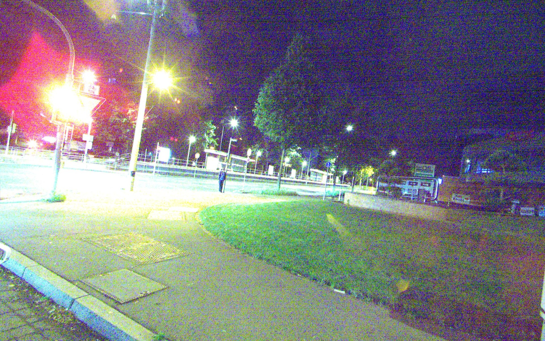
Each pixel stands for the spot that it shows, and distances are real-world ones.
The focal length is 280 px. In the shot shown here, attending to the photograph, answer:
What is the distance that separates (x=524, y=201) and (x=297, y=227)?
31.7 feet

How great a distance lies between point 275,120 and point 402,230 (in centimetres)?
1833

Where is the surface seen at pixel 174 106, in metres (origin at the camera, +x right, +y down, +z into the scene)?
(-25.91, -17.99, 73.45)

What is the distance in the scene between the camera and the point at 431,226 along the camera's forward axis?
20.8 ft

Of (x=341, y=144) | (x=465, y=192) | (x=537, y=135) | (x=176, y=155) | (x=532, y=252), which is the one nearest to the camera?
(x=532, y=252)

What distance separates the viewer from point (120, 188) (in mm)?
15202

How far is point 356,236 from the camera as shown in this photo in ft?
19.0

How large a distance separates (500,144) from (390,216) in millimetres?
50124

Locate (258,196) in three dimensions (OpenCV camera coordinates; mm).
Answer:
(-1058, 1218, 19561)

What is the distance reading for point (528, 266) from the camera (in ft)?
15.9

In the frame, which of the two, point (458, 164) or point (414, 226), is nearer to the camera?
point (414, 226)

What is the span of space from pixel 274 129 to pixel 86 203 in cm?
2047

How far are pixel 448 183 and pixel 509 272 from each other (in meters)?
60.9

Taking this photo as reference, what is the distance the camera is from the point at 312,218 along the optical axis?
6882mm

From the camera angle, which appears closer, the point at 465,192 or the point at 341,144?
the point at 341,144

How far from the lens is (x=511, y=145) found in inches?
1671

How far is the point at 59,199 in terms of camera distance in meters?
8.39

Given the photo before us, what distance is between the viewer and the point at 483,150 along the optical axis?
156ft

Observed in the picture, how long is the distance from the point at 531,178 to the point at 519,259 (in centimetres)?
4680

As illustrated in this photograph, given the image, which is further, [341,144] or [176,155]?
[176,155]

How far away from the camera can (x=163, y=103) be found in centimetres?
6996

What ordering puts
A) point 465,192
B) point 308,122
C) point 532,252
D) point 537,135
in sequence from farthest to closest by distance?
point 465,192 → point 537,135 → point 308,122 → point 532,252

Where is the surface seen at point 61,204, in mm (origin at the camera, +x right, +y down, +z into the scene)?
(-6204, 745, 8169)
